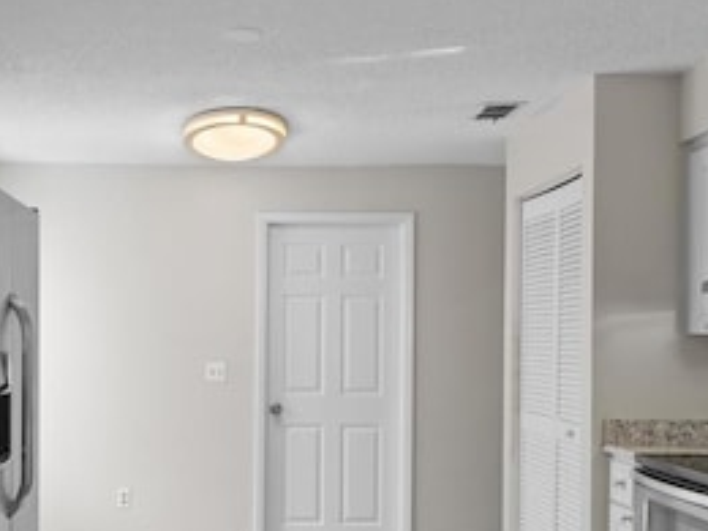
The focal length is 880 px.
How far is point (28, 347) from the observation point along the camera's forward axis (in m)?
2.65

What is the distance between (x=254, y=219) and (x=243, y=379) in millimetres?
978

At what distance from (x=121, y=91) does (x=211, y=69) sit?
501 millimetres

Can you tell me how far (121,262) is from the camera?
524cm

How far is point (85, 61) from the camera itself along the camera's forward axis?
341 centimetres

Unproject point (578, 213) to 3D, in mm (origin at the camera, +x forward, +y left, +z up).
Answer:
(4015, -932, 209)

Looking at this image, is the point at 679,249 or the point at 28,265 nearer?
the point at 28,265

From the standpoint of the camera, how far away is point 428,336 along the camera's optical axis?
17.9 ft

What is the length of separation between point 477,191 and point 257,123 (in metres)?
1.93

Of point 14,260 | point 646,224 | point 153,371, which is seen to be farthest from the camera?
point 153,371

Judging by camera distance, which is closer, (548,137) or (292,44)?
(292,44)

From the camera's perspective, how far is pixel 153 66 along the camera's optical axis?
3.52m

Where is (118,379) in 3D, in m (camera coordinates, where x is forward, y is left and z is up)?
(5.17, 1.43, -0.69)

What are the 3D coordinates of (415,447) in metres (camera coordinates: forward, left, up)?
(5.39, -0.35, -1.11)

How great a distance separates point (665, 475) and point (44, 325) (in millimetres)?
3532

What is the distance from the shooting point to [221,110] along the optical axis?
4.11 meters

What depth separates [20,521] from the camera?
2533 mm

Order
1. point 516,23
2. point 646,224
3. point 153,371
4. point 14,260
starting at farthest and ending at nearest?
1. point 153,371
2. point 646,224
3. point 516,23
4. point 14,260

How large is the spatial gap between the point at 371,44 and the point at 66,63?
1.18 meters

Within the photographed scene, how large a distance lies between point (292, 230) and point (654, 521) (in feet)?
9.46

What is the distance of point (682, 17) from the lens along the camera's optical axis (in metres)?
3.26

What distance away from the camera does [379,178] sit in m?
5.52
